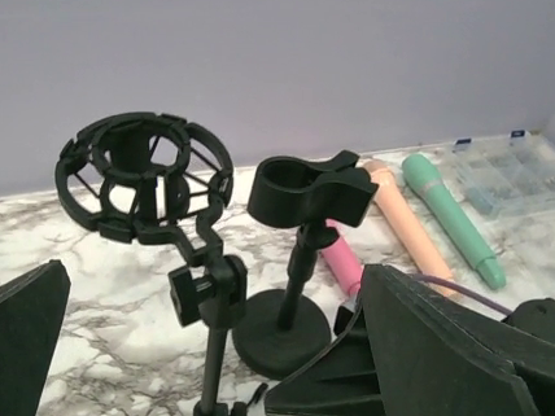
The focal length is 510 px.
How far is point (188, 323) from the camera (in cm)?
23.1
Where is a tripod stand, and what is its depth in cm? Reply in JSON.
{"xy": [119, 144], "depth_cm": 28.7}
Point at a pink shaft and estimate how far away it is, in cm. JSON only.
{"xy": [341, 266], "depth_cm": 61.1}
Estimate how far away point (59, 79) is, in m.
0.592
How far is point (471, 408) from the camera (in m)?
0.082
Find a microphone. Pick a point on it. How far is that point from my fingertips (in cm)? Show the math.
Where the fingertips would meet: pixel (217, 279), depth ≈ 14.9 cm
Microphone: pixel (422, 175), depth ≈ 74.2 cm
Ahead = object depth − fingertip depth = 74.2 − 14.9 = 59.3 cm
Right of the fingertips ≈ 27.4 cm
Down from the fingertips ≈ -7.6 cm
Straight-line distance = √(ahead² + right² + down²) = √(59.3² + 27.4² + (-7.6)²) = 65.8 cm
